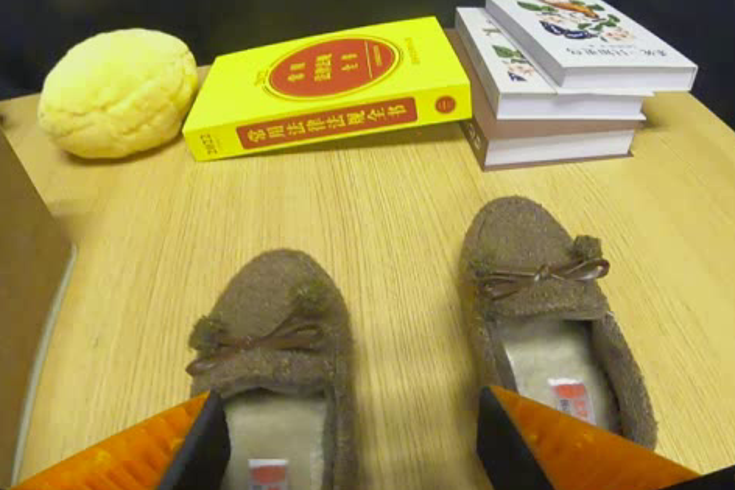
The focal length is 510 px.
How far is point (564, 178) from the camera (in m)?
0.431
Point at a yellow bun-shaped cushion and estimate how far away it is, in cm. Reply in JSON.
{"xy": [117, 98], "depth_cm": 43.2}
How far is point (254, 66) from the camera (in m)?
0.542
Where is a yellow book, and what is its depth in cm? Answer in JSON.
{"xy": [372, 78], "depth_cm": 46.8}
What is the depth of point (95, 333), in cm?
31.4
